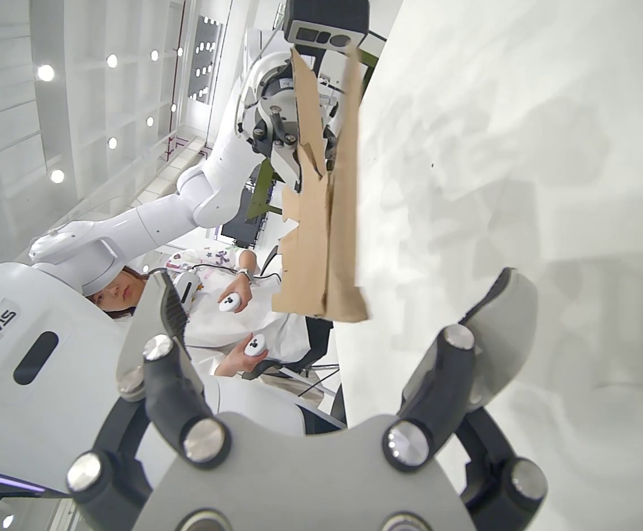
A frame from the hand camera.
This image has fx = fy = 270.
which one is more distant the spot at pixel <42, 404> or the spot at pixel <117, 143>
the spot at pixel <117, 143>
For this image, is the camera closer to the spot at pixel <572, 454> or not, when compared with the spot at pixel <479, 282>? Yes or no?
yes
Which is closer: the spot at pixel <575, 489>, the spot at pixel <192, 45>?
the spot at pixel <575, 489>
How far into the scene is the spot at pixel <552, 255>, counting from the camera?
roughly 6.6 inches
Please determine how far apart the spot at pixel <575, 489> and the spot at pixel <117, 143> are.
roughly 257.9 inches
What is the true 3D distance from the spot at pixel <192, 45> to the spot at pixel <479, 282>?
roughly 281.8 inches
